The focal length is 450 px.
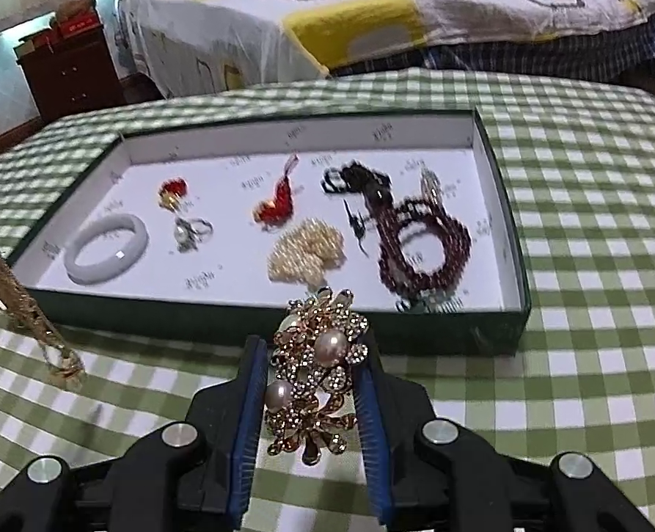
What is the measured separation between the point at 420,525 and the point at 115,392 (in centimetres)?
19.4

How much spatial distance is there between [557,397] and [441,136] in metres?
0.225

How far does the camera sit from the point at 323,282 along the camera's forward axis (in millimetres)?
248

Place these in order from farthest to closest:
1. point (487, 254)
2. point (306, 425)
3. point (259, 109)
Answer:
point (259, 109), point (487, 254), point (306, 425)

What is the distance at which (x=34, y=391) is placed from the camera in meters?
0.213

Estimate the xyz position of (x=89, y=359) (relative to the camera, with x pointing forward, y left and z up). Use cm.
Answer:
(22.9, 13.5, -5.5)

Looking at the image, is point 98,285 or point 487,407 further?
point 98,285

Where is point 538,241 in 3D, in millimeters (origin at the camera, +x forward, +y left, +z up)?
(255, -130, 14)

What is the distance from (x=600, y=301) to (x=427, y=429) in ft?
0.620

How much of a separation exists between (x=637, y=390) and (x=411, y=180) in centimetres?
20.8

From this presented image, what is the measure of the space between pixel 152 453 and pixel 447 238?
21.6 centimetres

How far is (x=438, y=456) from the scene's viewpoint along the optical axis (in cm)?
7.2

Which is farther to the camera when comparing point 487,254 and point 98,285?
point 98,285

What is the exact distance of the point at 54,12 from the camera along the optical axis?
1620mm

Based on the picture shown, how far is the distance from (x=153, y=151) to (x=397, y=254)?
268 mm

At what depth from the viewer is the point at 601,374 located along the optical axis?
182 millimetres

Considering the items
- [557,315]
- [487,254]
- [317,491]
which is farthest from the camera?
[487,254]

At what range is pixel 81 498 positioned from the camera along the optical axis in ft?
0.203

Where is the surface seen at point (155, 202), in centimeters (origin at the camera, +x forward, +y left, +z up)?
(33.9, 13.8, 5.0)

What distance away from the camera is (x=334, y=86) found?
504 millimetres

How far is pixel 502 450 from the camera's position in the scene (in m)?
0.166

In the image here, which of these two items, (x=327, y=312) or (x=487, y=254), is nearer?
(x=327, y=312)

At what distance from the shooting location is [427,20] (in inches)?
22.65
